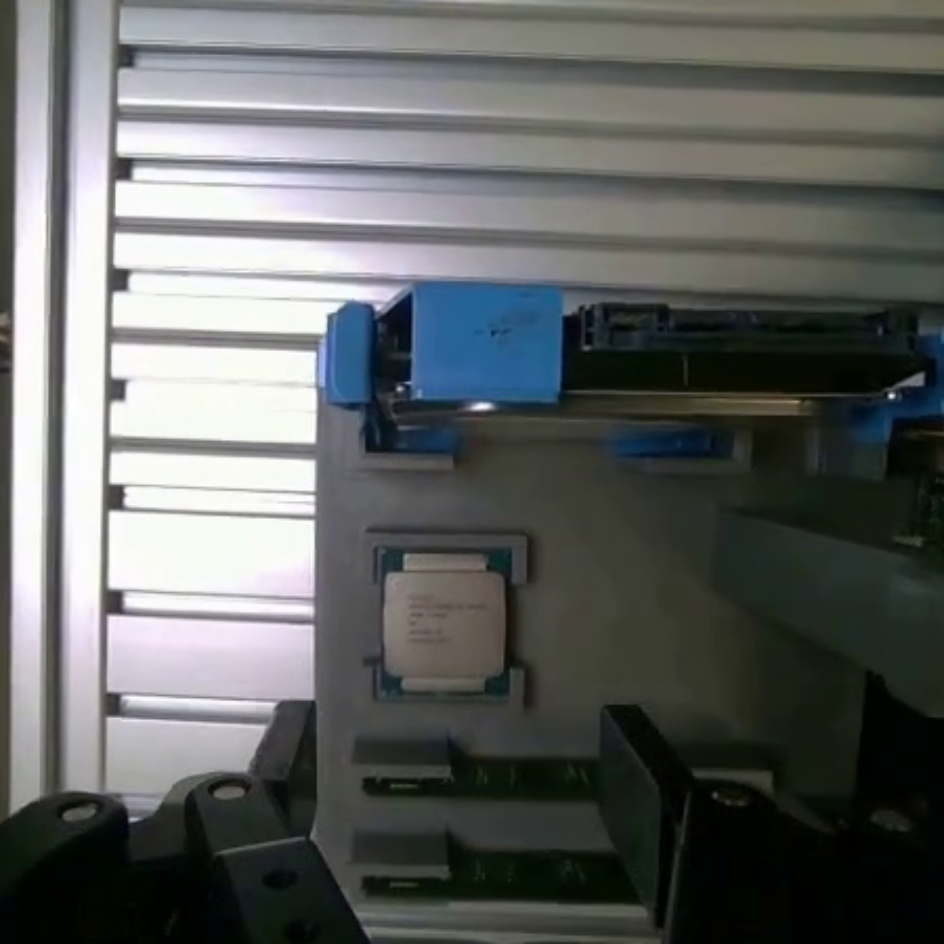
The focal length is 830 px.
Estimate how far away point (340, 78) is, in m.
0.295
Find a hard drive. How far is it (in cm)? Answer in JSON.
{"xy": [663, 359], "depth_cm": 14.7}
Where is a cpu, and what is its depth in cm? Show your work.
Location: (443, 617)
Edges: (444, 552), (444, 693)
Size in pixels = 693 - 552 = 141 px
Physical size: about 4.9 cm
Distance from the camera = focal length * physical size / size in pixels = 830 * 4.9 / 141 = 28.8 cm
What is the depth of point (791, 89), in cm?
29.0
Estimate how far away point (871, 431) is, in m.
0.170
